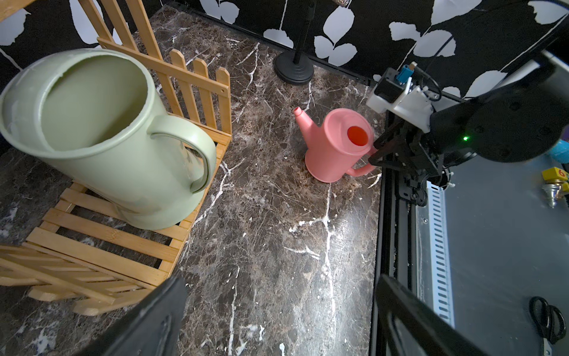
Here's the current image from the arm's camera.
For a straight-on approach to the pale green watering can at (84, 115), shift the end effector 0.197 m to the left and 0.045 m up.
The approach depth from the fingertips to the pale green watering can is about 0.141 m.
